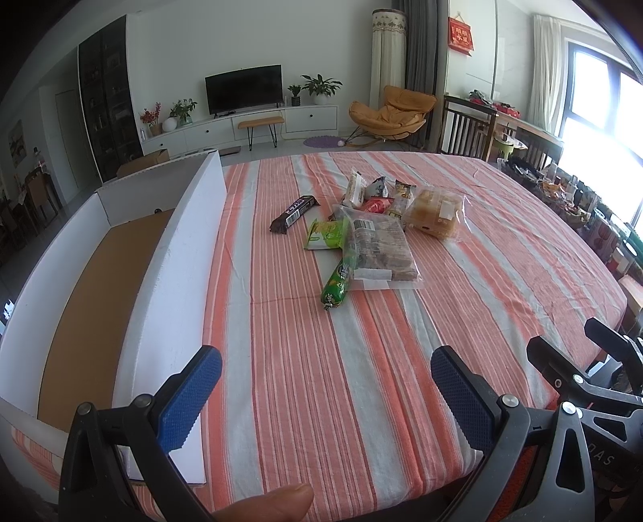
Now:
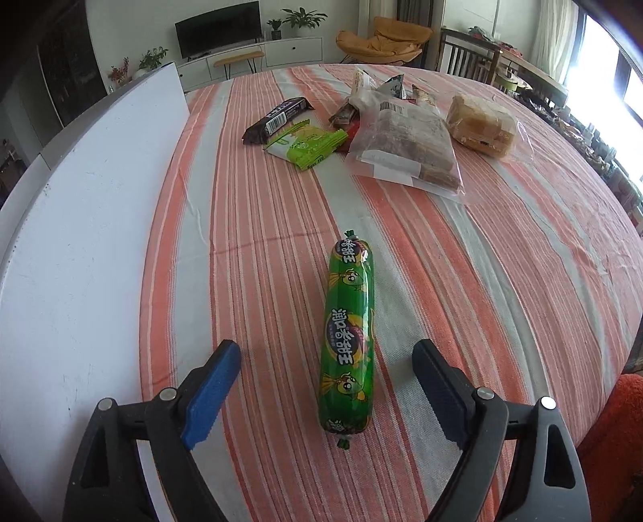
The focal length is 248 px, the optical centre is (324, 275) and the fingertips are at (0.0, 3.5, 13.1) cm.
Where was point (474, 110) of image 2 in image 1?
[425, 201]
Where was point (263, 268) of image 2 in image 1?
[282, 314]
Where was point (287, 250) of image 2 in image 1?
[296, 306]
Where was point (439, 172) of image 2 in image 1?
[403, 271]
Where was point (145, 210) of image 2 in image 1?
[204, 269]
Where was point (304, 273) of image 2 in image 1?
[304, 320]
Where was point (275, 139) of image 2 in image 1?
[291, 230]
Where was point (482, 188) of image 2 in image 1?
[430, 265]
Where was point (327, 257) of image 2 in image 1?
[317, 310]
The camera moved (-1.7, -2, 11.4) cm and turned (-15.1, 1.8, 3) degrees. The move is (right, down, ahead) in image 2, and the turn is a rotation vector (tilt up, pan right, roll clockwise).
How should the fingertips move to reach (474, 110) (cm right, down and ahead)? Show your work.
In image 1: (425, 201)
Lens distortion: too large to triangulate
Estimated depth: about 17.8 cm
Right of the camera: about 15.5 cm
Down from the camera: about -17.2 cm
Offset = (right, down, depth) - fingertips = (15.5, -17.2, 17.8) - (0.0, 3.5, 13.1) = (15.5, -20.7, 4.7) cm
Is that point where the fingertips would close? no
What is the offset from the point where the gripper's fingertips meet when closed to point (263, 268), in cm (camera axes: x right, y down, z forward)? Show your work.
In image 1: (282, 314)
Lens distortion: small
With the camera's turn undone = (282, 314) rotated by (15.1, -1.8, -3) degrees = (275, 251)
Shift in y = 251 - 268 = -17 px
Pixels from centre = 251 - 275 = -24 px
Depth = (focal length * move down - pixels from centre * move ahead) / shift = (248 * (-2) - (-24) * 11.4) / (-17) = (-496 - (-273.6)) / (-17) = -222.4 / (-17) = 13.1 cm
Right of the camera = (x - centre x) * depth / focal length = (263 - 324) * 13.1 / 248 = -3.2 cm
Down from the camera = (y - centre y) * depth / focal length = (268 - 275) * 13.1 / 248 = -0.4 cm
Offset = (right, down, depth) - fingertips = (-3.2, -0.4, 13.1) - (0.0, 3.5, 13.1) = (-3.2, -3.9, 0.0) cm
Is that point where the fingertips would close? no
